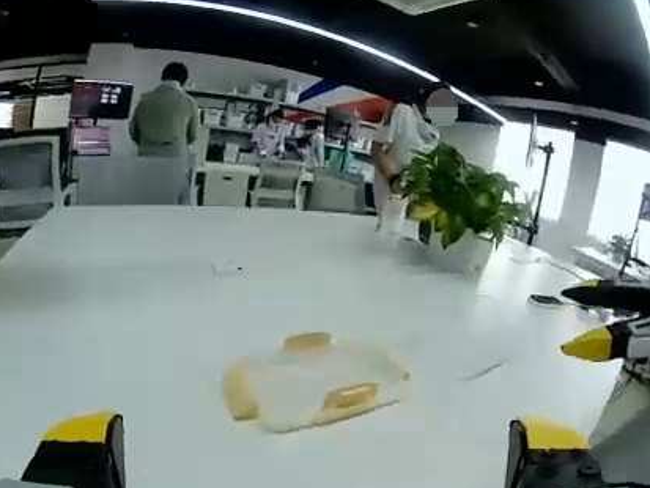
Measured in 3D, the distance from pixel (402, 232) to pixel (483, 46) is 4.1 meters.
From the look of it, pixel (483, 46) is 3.7 meters from the camera.
In camera coordinates, pixel (224, 238) has a depth of 0.8 meters.
In this image, the depth of pixel (249, 444) is roughly 0.2 meters.
The camera depth at pixel (524, 112) is 5.2 meters.
The distance between the lens and pixel (450, 109) is 1.9 meters.
